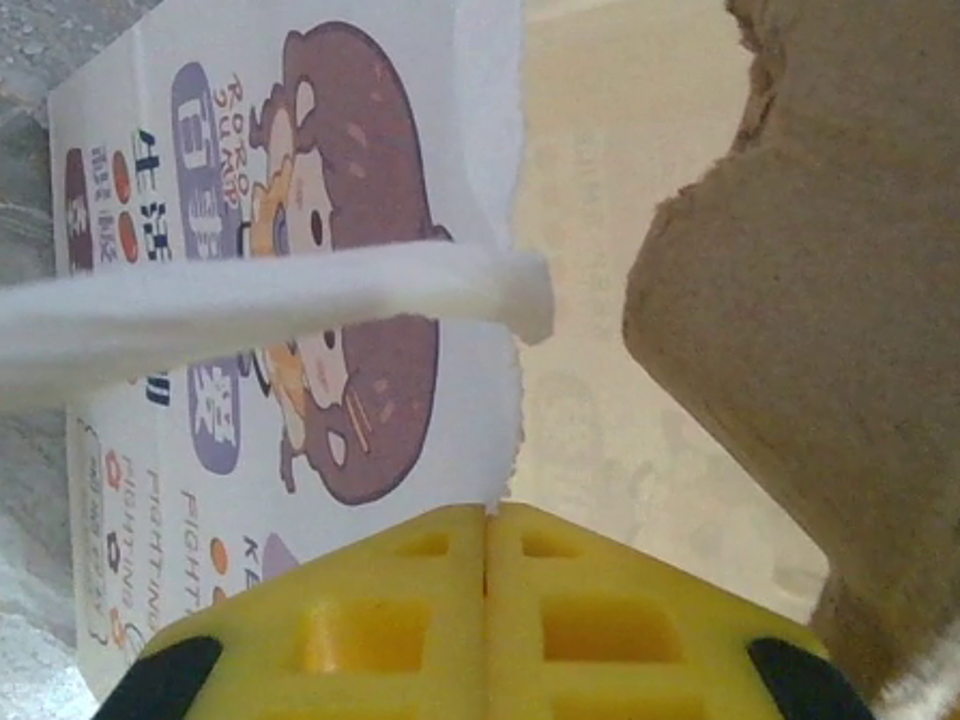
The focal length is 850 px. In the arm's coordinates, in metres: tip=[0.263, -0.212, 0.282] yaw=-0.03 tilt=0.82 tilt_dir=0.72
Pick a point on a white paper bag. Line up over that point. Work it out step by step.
White paper bag: pixel (471, 44)
Spot straight below the gripper: (30, 381)
Offset right in the picture ≈ 0.001 m
Offset up in the picture ≈ 0.058 m
Picture right, in the arm's axes = (cos(yaw), sin(yaw)) = (cos(-0.03), sin(-0.03)) = (1.000, -0.030)
Picture up, in the arm's axes = (-sin(yaw), cos(yaw)) = (0.030, 1.000)
Move = offset right × picture right + offset up × picture up = 0.001 × (1.000, -0.030) + 0.058 × (0.030, 1.000) = (0.003, 0.058) m
New position = tip + move = (0.263, -0.212) + (0.003, 0.058) = (0.266, -0.154) m
Length of the move = √(0.003² + 0.058²) = 0.058 m
Lined up before the move (within 0.02 m)? 0.058 ≥ 0.02, so no
